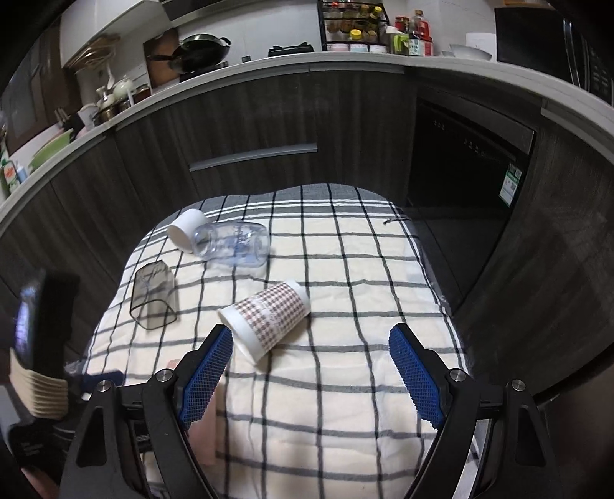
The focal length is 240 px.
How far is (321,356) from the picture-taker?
0.854 ft

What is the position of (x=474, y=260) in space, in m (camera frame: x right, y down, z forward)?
(0.438, -0.010, 0.525)

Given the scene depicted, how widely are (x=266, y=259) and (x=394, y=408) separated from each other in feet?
0.931

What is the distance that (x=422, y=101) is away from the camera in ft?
2.094

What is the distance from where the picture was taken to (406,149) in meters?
0.877

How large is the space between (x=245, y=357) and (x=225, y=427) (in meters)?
0.092

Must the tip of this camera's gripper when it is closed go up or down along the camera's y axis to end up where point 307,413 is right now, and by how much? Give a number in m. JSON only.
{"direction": "down", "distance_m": 0.121}

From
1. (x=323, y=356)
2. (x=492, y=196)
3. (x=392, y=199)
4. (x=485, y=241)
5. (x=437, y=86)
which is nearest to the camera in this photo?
(x=323, y=356)

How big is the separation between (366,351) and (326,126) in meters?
0.865

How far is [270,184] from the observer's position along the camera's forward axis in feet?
3.364

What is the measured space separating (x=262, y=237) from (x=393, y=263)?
202 mm

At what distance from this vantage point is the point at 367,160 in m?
0.933

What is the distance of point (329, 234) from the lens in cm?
40.7

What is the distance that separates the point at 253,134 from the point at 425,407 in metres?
1.013

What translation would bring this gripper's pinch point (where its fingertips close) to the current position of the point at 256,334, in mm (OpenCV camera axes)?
(-55, 34, 97)

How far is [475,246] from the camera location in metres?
0.513

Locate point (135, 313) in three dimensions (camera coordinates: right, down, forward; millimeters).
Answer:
(-295, 83, 312)

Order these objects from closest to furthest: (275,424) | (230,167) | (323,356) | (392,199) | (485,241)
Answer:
(275,424) < (323,356) < (485,241) < (230,167) < (392,199)

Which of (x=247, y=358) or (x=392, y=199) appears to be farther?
(x=392, y=199)

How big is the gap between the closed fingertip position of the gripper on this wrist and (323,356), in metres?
0.149

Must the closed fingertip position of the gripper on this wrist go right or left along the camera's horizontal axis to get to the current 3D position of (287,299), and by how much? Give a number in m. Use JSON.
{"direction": "left", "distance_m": 0.027}

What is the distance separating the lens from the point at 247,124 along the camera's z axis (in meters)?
0.813

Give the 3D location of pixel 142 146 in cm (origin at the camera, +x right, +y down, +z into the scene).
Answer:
(-80.1, -56.1, 81.0)

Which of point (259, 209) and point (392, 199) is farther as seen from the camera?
point (392, 199)

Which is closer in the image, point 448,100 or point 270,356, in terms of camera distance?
point 270,356

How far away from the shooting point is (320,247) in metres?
0.387

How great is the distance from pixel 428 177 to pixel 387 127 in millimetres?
275
